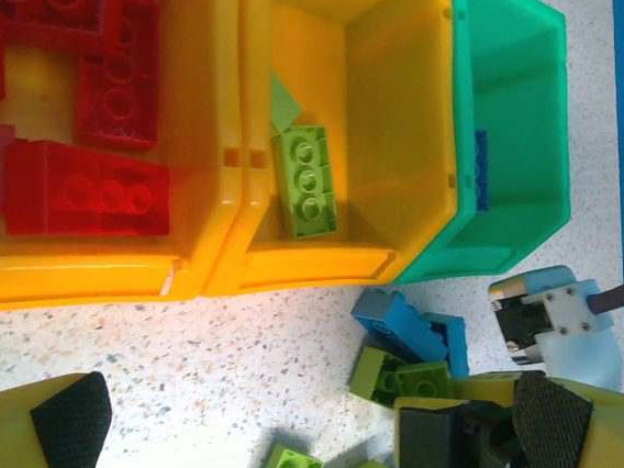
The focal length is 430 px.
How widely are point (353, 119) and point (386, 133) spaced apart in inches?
1.26

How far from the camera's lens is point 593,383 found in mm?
184

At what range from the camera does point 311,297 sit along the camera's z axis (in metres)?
0.265

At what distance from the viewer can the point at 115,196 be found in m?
0.171

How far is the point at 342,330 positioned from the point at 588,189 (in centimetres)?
36.9

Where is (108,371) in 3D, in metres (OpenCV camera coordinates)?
(-0.097, 0.065, 0.199)

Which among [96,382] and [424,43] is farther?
[424,43]

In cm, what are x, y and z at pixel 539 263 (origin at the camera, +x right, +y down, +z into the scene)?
(22.2, 2.8, 41.7)

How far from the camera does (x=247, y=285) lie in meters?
0.202

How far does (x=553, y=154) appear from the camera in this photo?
293 mm

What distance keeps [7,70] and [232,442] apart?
0.210 meters

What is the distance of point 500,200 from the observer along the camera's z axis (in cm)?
32.2

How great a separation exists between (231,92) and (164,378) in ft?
0.475

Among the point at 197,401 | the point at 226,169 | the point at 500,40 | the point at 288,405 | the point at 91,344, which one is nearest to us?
the point at 226,169

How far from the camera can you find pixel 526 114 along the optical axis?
30.6 centimetres

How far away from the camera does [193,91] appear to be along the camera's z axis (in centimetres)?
16.8

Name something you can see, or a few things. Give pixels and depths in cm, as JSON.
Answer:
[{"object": "lime brick", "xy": [308, 180], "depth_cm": 25.3}]

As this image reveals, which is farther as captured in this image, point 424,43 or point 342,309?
point 342,309
